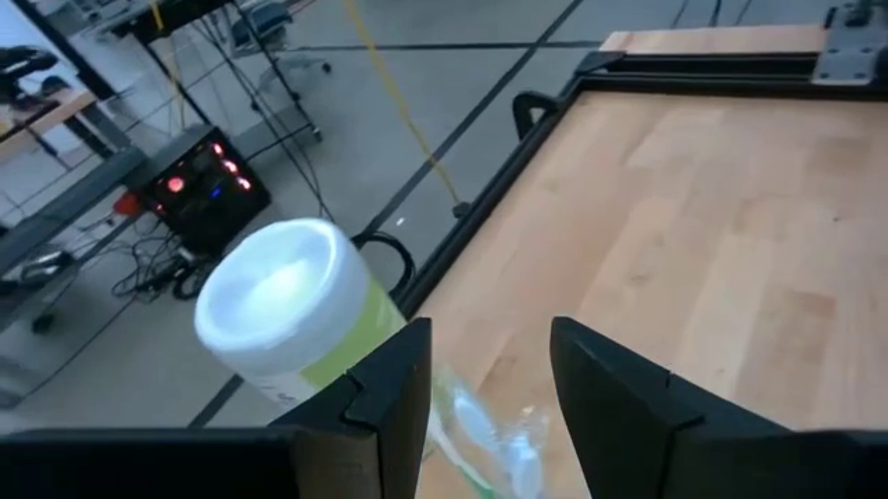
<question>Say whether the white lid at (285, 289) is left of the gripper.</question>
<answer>yep</answer>
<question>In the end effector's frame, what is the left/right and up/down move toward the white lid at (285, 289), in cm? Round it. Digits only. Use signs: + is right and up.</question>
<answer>(-11, -5)</answer>
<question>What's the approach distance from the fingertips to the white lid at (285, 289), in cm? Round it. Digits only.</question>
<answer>14</answer>
